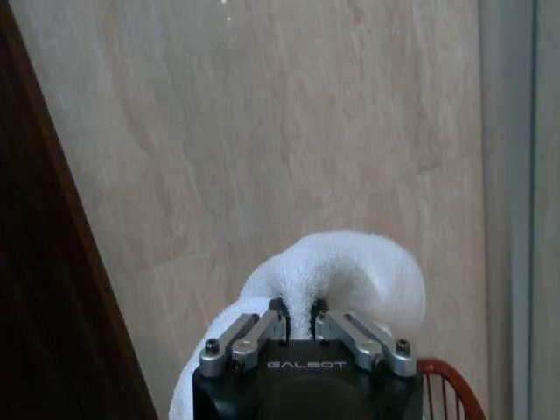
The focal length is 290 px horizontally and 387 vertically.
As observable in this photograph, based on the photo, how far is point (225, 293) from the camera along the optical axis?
45.9cm

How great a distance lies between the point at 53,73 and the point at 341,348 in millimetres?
455

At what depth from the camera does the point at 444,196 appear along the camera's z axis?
45.5 centimetres

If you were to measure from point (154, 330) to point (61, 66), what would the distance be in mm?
317

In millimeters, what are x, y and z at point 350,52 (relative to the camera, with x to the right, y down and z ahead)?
(95, -172, 398)

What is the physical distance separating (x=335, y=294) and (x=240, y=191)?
260 millimetres

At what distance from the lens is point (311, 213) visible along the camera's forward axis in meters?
0.443

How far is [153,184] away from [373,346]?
380mm

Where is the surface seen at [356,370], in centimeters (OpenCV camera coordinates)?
(3.3, 5.2, 12.6)

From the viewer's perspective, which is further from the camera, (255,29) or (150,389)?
(150,389)

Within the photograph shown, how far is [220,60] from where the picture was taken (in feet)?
1.279

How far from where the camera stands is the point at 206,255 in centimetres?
44.6

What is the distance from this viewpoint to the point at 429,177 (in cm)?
44.4

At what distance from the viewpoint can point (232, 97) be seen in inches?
15.77

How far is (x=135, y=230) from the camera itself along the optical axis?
0.430 meters

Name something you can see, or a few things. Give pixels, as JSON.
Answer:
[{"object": "white towel", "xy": [350, 272]}]
